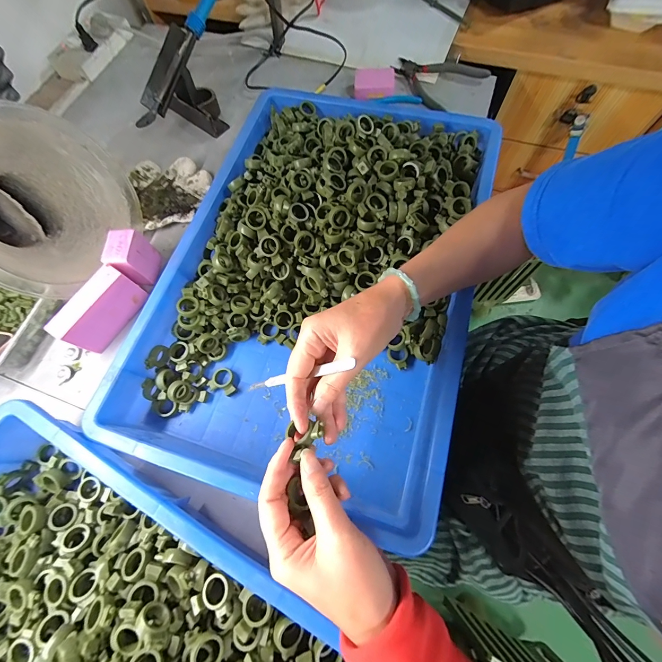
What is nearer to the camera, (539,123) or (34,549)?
(34,549)

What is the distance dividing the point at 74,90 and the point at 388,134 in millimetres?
706

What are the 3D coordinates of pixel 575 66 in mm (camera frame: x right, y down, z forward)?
(472, -512, 609)

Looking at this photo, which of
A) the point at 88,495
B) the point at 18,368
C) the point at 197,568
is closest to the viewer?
the point at 197,568

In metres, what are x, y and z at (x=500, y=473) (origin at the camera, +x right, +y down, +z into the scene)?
(0.196, 0.165, 0.364)

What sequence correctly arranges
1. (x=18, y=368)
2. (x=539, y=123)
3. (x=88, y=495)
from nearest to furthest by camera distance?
(x=88, y=495), (x=18, y=368), (x=539, y=123)

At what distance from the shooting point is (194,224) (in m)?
0.432

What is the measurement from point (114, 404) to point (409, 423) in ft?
1.114

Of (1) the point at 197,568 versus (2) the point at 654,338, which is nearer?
(2) the point at 654,338

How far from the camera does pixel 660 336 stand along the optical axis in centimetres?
20.0

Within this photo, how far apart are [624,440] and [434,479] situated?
0.148 metres

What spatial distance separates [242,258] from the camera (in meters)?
0.412

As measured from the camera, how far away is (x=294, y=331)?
0.425 m

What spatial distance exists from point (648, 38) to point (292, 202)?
79.0 centimetres

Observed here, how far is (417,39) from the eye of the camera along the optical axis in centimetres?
65.6

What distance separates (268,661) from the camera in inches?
10.95

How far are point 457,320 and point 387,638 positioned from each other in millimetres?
279

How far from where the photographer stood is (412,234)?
15.57 inches

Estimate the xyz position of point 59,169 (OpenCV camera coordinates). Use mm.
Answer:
(-380, -226, 441)

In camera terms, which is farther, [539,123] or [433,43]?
[539,123]

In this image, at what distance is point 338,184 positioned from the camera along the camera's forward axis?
413 mm

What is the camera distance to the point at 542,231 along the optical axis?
0.294m

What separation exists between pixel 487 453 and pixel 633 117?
2.550 feet
